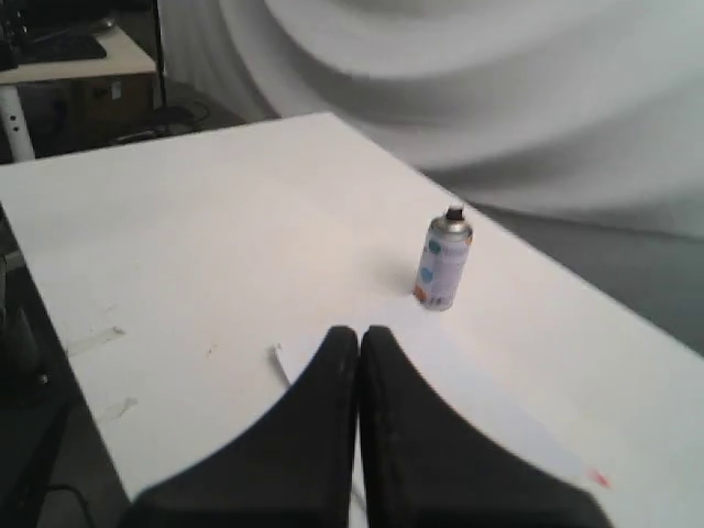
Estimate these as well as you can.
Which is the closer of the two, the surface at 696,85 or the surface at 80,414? The surface at 80,414
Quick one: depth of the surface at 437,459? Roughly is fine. 0.07 meters
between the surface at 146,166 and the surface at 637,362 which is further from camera The surface at 146,166
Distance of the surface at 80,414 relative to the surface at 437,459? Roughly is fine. 0.63 meters
